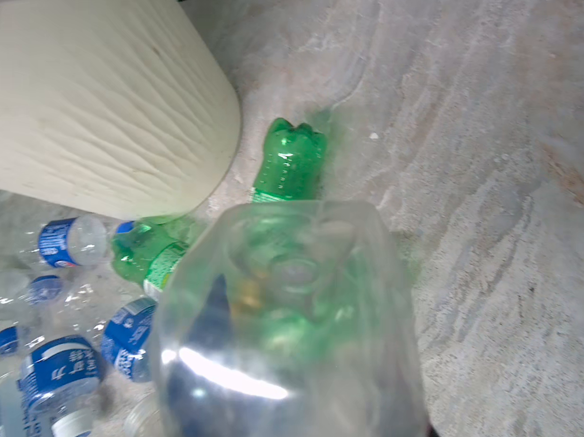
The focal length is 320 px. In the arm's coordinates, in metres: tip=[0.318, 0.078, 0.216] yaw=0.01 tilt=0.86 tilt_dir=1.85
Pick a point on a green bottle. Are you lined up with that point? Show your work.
Green bottle: at (286, 179)
Going straight down, the gripper lands at: (369, 349)
Error right in the image ≈ -0.057 m
Error up in the image ≈ 0.136 m
Image right, in the arm's axes = (cos(yaw), sin(yaw)) = (cos(0.01), sin(0.01)) = (1.000, 0.010)
Image up, in the arm's axes = (-sin(yaw), cos(yaw)) = (-0.010, 1.000)
Move = error right × image right + error up × image up = -0.057 × (1.000, 0.010) + 0.136 × (-0.010, 1.000) = (-0.058, 0.135) m
Goal = tip + move = (0.318, 0.078) + (-0.058, 0.135) = (0.260, 0.213) m
Distance to move = √((-0.058)² + 0.135²) = 0.147 m
Lined up (within 0.02 m)? 0.147 ≥ 0.02, so no
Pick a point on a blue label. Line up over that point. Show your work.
Blue label: at (55, 233)
Going straight down, the gripper lands at: (369, 349)
Error right in the image ≈ -0.342 m
Error up in the image ≈ 0.115 m
Image right, in the arm's axes = (cos(yaw), sin(yaw)) = (cos(0.01), sin(0.01)) = (1.000, 0.010)
Image up, in the arm's axes = (-sin(yaw), cos(yaw)) = (-0.010, 1.000)
Move = error right × image right + error up × image up = -0.342 × (1.000, 0.010) + 0.115 × (-0.010, 1.000) = (-0.343, 0.112) m
Goal = tip + move = (0.318, 0.078) + (-0.343, 0.112) = (-0.025, 0.190) m
Distance to move = √((-0.343)² + 0.112²) = 0.361 m
Lined up already (within 0.02 m)? 0.361 ≥ 0.02, so no
